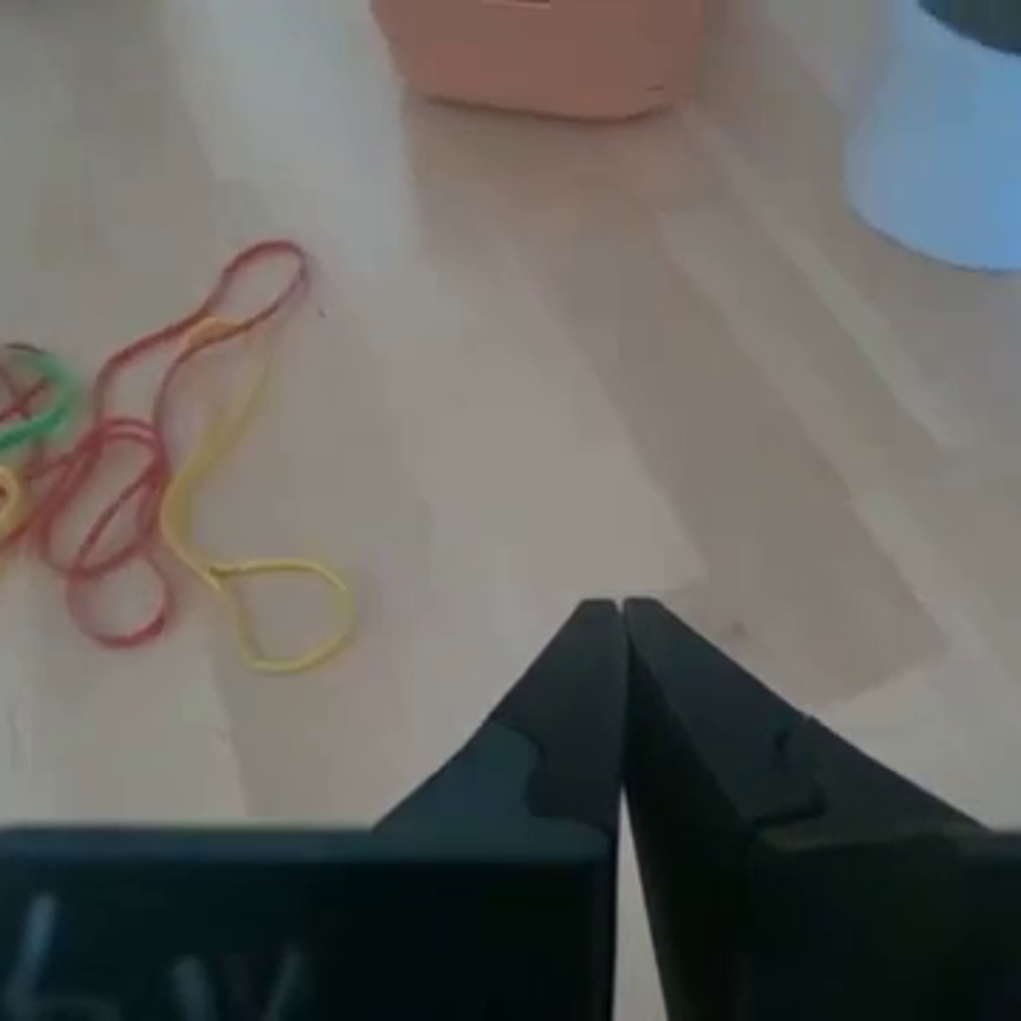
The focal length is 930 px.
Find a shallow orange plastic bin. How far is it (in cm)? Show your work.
Position in the image: (568, 58)
Opposite edges: (395, 59), (696, 59)
Size in pixels = 696 - 395 = 301 px
Real size: about 11.6 cm
Distance from the camera = focal length * real size / size in pixels = 930 * 11.6 / 301 = 35.8 cm
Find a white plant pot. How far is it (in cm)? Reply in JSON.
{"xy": [1002, 151], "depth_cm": 27.2}
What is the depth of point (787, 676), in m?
0.244
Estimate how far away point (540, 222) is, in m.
0.341
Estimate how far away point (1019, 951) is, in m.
0.035
